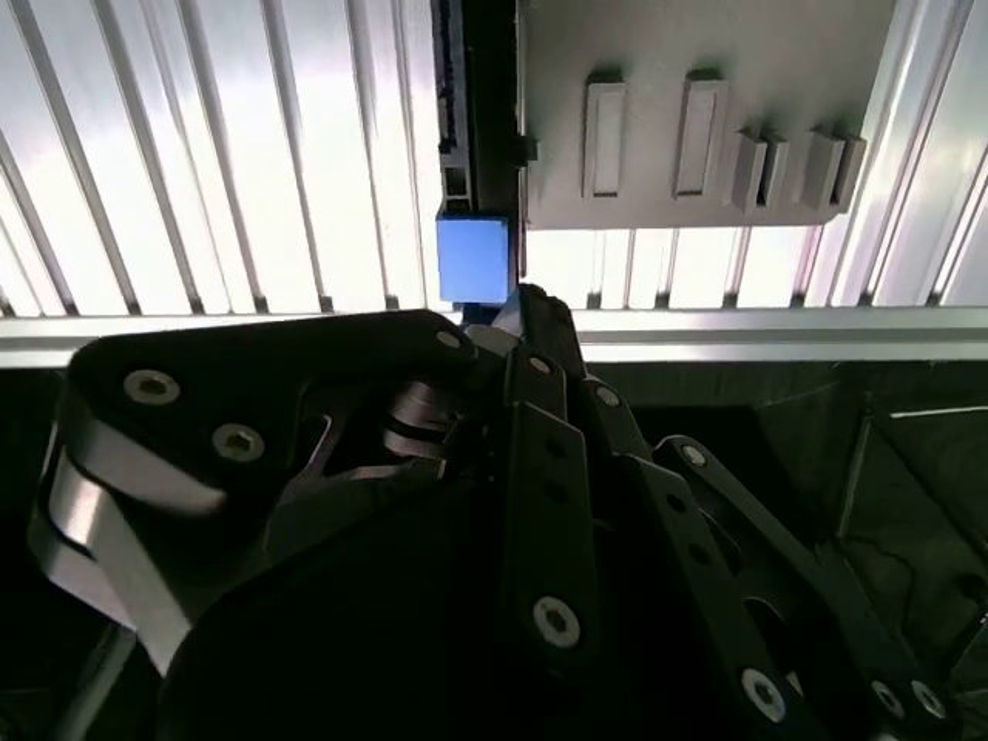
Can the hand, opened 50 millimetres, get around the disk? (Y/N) Y
